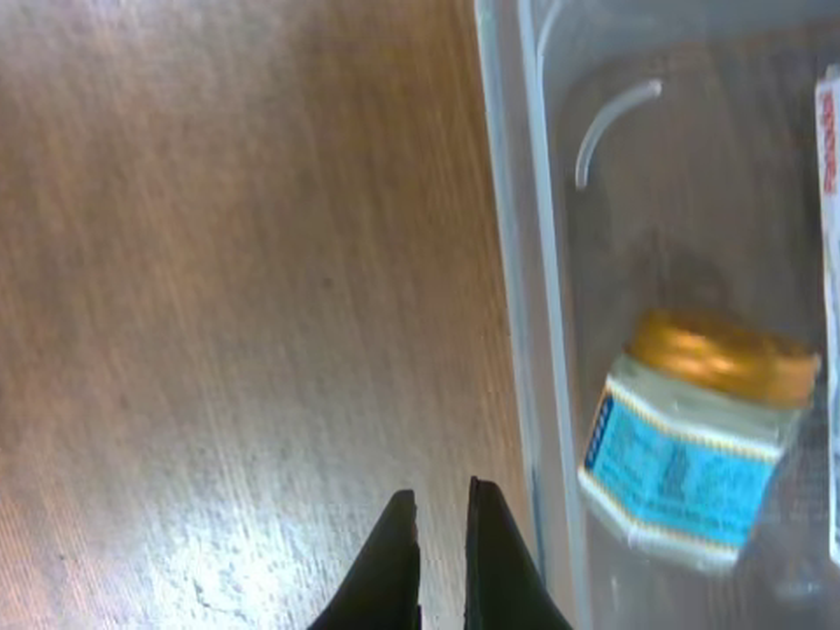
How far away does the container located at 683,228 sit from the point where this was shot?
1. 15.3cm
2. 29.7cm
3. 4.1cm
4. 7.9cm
1.
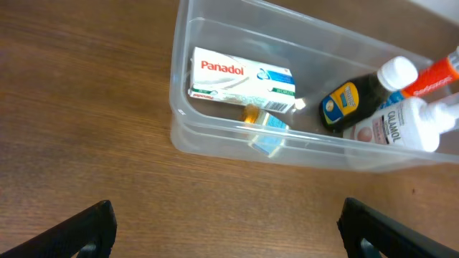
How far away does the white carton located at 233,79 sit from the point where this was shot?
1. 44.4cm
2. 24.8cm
2.
